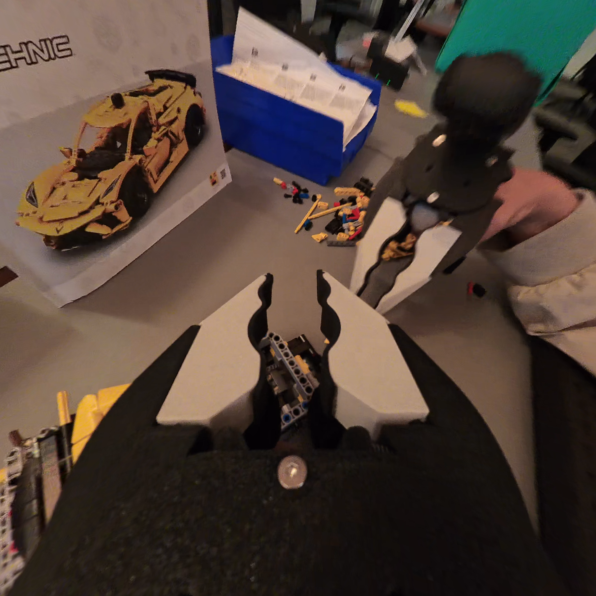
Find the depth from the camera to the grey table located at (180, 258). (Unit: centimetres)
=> 29 cm
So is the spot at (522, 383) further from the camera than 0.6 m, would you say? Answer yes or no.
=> No
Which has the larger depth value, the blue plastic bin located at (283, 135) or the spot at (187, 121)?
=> The blue plastic bin located at (283, 135)
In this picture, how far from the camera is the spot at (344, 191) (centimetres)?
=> 41 cm
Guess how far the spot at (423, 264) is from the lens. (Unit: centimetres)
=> 21 cm
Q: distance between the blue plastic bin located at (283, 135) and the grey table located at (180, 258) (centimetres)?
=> 25 cm
